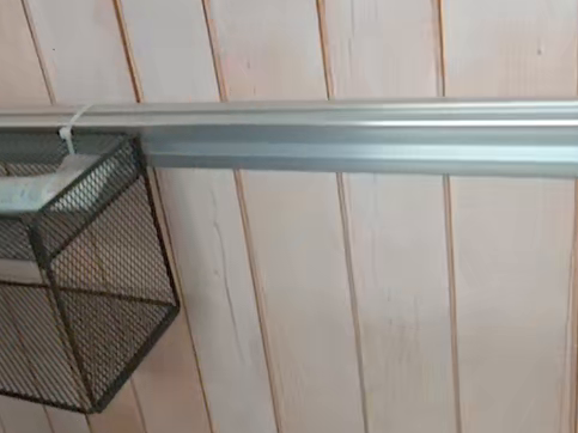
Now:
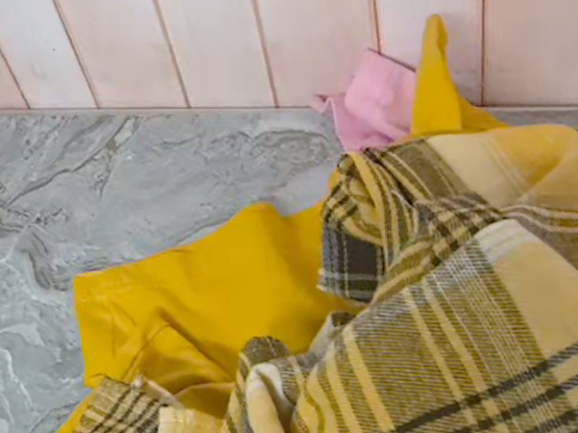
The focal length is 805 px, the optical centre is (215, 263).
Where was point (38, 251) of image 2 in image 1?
out of view
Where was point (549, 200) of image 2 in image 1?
out of view
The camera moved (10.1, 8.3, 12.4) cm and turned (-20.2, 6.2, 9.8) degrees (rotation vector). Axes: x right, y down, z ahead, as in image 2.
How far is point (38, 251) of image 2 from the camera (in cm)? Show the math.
In image 1: out of view, so can't triangulate
Depth by eye ≈ 53.6 cm
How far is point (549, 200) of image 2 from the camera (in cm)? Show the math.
In image 1: out of view, so can't triangulate
Depth by eye ≈ 36.6 cm
